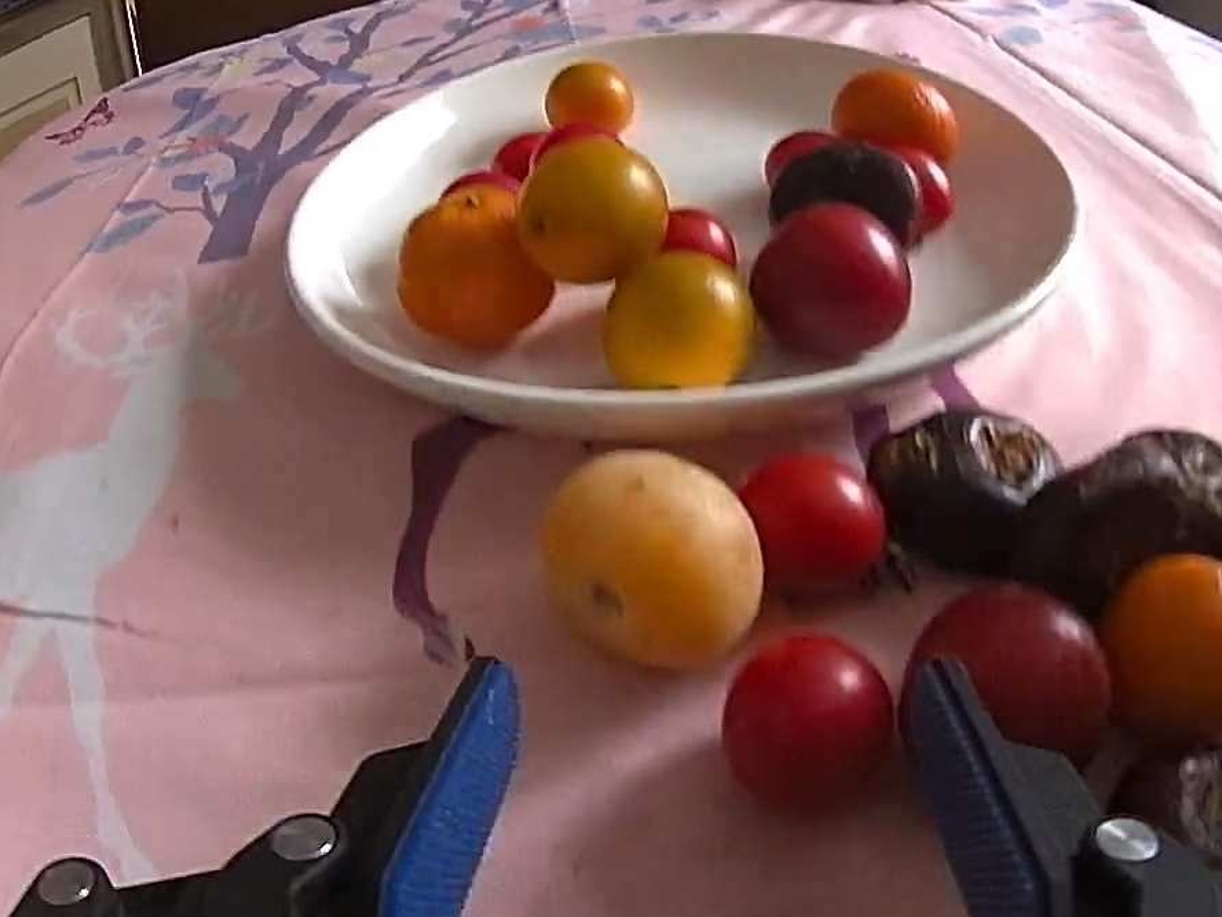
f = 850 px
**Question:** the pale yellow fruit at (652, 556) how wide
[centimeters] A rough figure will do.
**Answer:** 4 cm

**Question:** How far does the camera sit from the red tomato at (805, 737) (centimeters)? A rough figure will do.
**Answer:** 13 cm

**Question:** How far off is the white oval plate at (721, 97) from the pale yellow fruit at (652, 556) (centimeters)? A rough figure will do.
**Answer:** 27 cm

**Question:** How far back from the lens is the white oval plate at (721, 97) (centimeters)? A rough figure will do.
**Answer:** 34 cm

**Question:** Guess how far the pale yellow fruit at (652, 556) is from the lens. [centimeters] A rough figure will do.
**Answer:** 15 cm

